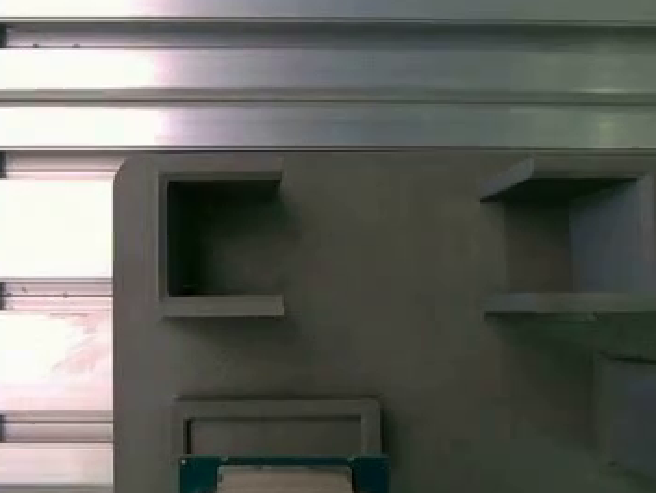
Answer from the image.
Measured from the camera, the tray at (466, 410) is 219 mm away.
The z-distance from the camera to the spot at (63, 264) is 215 mm.
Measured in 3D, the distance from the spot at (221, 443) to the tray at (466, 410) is 72 mm.
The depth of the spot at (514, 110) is 236 mm.
